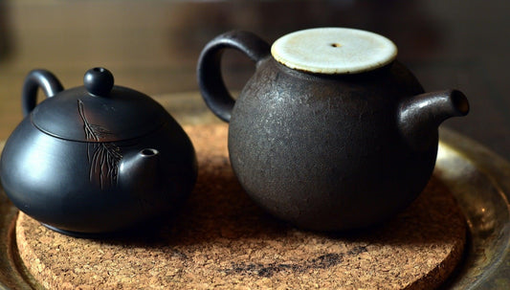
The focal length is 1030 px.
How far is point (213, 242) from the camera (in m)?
0.534
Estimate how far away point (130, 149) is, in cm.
50.7
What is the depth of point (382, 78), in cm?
50.8
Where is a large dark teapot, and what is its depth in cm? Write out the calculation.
Location: (327, 125)
Edges: (199, 78), (432, 164)
Size in pixels = sqrt((432 - 199)^2 + (164 - 78)^2) = 248 px
True size: about 12.2 cm
Distance from the camera = focal length * true size / size in pixels = 1030 * 12.2 / 248 = 50.7 cm
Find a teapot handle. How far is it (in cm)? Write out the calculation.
Location: (213, 68)
Edges: (207, 104), (244, 32)
Size in pixels = sqrt((244 - 207)^2 + (104 - 32)^2) = 81 px
True size: about 4.6 cm
Distance from the camera = focal length * true size / size in pixels = 1030 * 4.6 / 81 = 58.5 cm
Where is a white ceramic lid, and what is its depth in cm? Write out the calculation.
Location: (334, 51)
Edges: (271, 50), (396, 51)
Size in pixels = sqrt((396 - 271)^2 + (51 - 50)^2) = 125 px
True size: about 6.2 cm
Distance from the camera = focal length * true size / size in pixels = 1030 * 6.2 / 125 = 51.1 cm
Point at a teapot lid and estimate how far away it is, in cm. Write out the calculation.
Location: (99, 111)
Edges: (32, 112), (166, 111)
Size in pixels = sqrt((166 - 32)^2 + (112 - 111)^2) = 134 px
True size: about 6.7 cm
Distance from the camera = focal length * true size / size in pixels = 1030 * 6.7 / 134 = 51.5 cm
